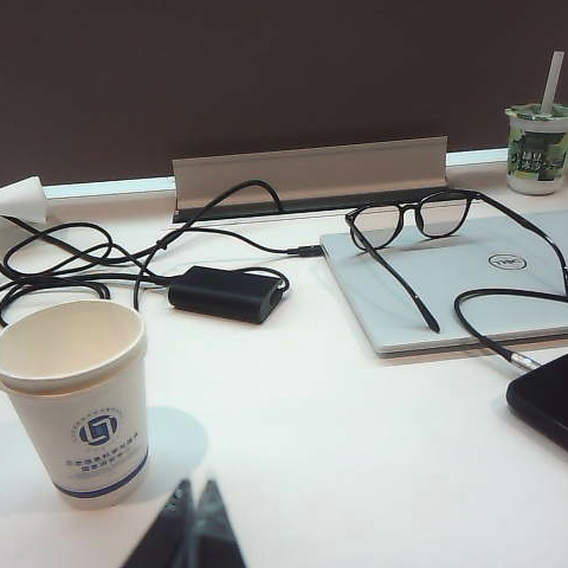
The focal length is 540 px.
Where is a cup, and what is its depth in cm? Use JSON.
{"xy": [77, 397], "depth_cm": 24.8}
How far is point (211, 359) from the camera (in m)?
0.408
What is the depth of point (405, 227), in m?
0.567
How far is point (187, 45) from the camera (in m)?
0.678
